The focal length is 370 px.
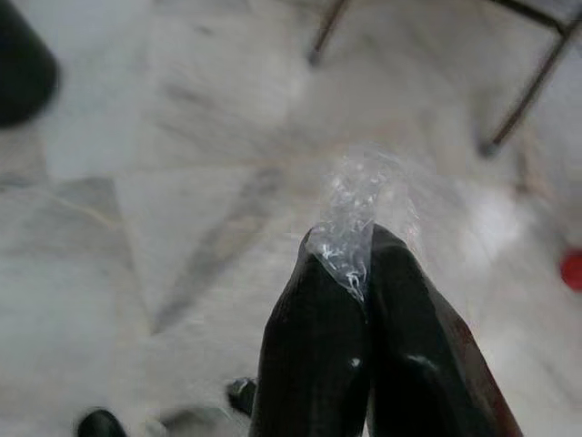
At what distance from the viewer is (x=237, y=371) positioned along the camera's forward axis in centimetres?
61.8

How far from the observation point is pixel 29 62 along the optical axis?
0.730 metres

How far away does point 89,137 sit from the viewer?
0.792 meters

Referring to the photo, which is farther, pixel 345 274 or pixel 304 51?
pixel 304 51

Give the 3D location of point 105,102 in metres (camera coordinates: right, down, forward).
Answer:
(-0.405, -0.249, 0.809)

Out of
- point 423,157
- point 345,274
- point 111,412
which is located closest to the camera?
point 345,274

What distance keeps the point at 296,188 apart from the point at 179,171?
239mm

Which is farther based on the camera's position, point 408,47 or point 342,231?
point 408,47

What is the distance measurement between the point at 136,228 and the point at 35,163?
30.3 centimetres

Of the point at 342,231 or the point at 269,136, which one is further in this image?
the point at 269,136

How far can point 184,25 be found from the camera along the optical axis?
84.1 cm

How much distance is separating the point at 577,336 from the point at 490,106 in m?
0.483

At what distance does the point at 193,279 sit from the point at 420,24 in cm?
76.6

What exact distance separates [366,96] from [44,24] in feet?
2.509

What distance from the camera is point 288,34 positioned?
83.6cm

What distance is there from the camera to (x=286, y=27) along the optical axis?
2.758 feet

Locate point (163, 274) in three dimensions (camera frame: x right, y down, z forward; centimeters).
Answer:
(-22.9, 10.7, 66.8)

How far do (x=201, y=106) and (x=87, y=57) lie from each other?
0.296m

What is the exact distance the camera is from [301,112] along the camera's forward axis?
0.794 metres

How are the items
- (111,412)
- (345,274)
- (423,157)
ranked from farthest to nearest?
(423,157), (111,412), (345,274)

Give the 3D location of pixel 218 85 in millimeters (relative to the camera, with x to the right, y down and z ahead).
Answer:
(-156, -286, 807)

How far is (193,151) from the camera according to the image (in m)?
0.764

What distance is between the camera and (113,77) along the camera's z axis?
81.9 centimetres
